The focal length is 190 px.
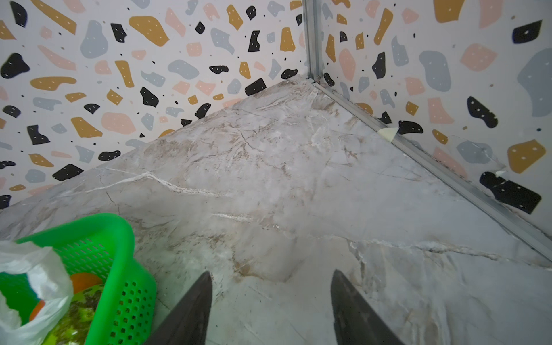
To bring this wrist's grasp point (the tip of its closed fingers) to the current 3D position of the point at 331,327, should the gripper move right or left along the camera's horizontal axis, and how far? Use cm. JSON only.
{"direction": "right", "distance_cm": 5.7}

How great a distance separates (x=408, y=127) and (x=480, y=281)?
0.783ft

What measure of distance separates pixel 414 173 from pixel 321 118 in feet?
0.584

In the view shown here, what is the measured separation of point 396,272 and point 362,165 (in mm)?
138

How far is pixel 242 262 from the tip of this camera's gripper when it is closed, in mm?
161

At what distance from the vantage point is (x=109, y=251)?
22.6cm

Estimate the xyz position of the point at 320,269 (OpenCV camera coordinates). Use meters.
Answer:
(0.054, 0.103, 0.217)

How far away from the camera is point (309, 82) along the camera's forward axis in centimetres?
49.7

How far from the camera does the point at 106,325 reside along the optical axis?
143mm

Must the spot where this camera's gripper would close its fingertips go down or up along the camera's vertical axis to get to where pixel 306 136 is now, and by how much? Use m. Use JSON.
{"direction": "up", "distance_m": 0.110}

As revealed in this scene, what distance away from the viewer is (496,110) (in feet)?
0.749

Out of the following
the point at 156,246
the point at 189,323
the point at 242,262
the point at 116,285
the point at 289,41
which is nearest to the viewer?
the point at 189,323

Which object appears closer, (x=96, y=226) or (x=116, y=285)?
(x=116, y=285)

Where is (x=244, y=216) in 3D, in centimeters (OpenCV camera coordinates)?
(-4.0, 6.2, 28.1)

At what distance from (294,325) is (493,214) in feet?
0.818

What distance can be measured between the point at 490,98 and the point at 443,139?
0.246 feet

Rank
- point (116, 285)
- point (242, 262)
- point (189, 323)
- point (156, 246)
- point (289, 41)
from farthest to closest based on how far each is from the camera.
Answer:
point (289, 41)
point (156, 246)
point (242, 262)
point (116, 285)
point (189, 323)

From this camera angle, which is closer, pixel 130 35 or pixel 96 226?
pixel 96 226

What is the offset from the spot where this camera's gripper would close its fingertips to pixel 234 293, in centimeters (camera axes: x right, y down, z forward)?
(-4.4, 8.0, 12.6)

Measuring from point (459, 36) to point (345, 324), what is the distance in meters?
0.327

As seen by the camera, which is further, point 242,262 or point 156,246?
point 156,246

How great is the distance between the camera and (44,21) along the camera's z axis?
0.316m

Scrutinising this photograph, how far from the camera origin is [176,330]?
0.062 m

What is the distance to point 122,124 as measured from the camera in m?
0.446

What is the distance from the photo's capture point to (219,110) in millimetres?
505

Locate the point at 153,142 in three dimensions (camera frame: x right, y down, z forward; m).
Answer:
(-0.283, -0.065, 0.460)

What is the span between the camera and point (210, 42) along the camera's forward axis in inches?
16.31
